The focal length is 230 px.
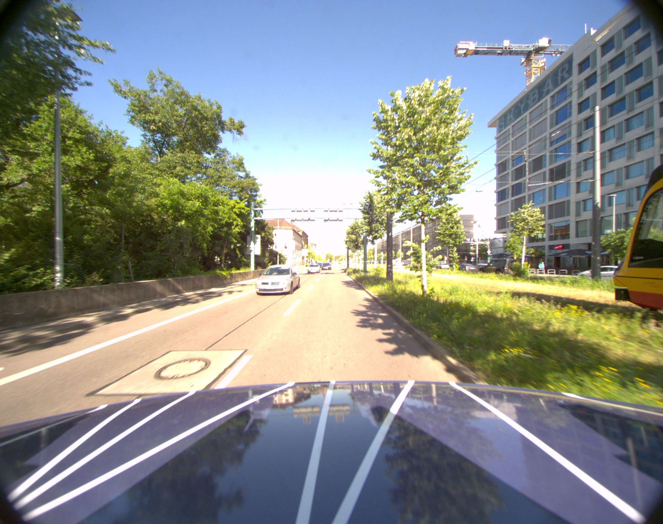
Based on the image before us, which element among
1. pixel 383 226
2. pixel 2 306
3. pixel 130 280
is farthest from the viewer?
pixel 383 226

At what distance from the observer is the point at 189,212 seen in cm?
1509

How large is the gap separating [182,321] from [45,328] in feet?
9.88

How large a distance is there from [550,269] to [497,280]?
25286 millimetres

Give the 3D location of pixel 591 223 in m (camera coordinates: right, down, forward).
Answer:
(6.53, -1.05, 5.88)

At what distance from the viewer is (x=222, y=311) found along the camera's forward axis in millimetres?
8344

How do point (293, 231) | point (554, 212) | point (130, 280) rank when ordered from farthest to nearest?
point (293, 231)
point (554, 212)
point (130, 280)

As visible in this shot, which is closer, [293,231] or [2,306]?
[2,306]

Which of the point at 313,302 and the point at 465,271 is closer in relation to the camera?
the point at 313,302

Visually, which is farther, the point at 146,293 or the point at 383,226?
the point at 383,226

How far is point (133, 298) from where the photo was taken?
863 cm

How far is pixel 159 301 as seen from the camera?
994 cm

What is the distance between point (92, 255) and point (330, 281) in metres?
14.7

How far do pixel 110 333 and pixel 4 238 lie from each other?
6.53 metres

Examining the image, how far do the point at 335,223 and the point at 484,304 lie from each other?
1739cm

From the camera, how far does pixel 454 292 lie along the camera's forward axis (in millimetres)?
8800

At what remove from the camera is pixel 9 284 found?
6008mm

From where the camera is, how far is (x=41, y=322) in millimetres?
5930

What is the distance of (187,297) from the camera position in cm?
1118

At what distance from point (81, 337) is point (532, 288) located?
17824 millimetres

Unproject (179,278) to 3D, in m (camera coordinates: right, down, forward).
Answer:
(-8.68, 0.77, 13.16)

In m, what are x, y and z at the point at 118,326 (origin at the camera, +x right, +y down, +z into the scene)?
(-6.12, 1.76, 6.66)

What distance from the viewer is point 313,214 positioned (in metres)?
23.1
